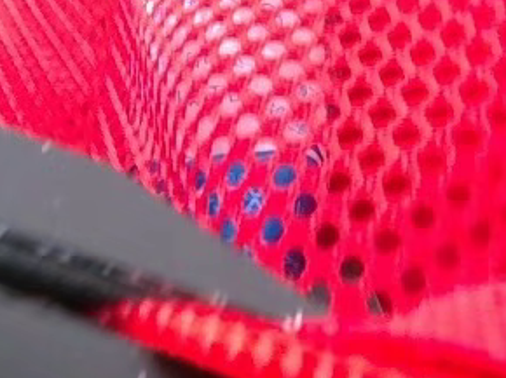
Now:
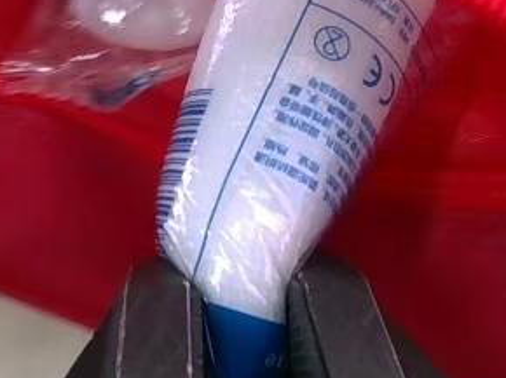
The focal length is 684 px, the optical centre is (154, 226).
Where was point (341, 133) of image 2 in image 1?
out of view
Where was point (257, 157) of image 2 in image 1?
out of view
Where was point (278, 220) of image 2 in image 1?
out of view
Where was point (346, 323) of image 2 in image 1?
on the gripper
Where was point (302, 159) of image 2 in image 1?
out of view
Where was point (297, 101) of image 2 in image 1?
out of view
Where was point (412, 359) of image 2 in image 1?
on the gripper
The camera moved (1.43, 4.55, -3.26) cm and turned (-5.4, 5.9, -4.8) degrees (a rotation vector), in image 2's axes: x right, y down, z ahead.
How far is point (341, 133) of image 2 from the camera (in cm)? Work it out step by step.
Same point in image 1: out of view, so can't triangulate
Depth by eye ≈ 8.1 cm
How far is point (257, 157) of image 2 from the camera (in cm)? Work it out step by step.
Same point in image 1: out of view, so can't triangulate
Depth by eye ≈ 7.9 cm
